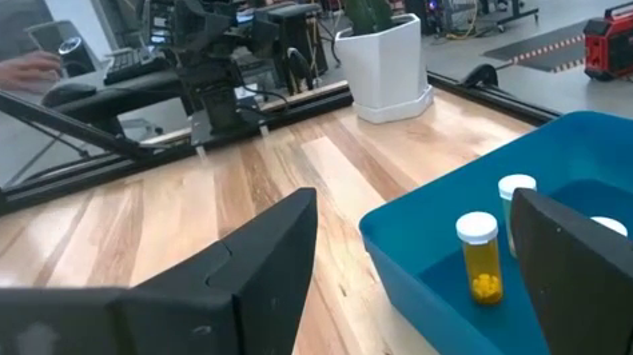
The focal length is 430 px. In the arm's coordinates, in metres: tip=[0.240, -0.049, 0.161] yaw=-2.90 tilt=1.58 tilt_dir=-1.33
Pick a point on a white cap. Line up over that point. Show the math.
White cap: pixel (476, 223)
Going straight down, the gripper lands: below the picture
Gap right in the picture: about 0.037 m
Gap up in the picture: about 0.150 m
Picture right, in the arm's axes = (cos(yaw), sin(yaw)) = (cos(-2.90), sin(-2.90)) = (-0.971, -0.239)
Picture up, in the arm's axes = (-sin(yaw), cos(yaw)) = (0.239, -0.971)
Move = gap right * picture right + gap up * picture up = 0.037 * (-0.971, -0.239) + 0.150 * (0.239, -0.971) = (0.000, -0.154) m
New position = tip + move = (0.240, -0.049) + (0.000, -0.154) = (0.240, -0.203) m
Distance to move = sqrt(0.000^2 + (-0.154)^2) = 0.154 m
Lined up to begin with (within 0.02 m)? 0.154 >= 0.02, so no
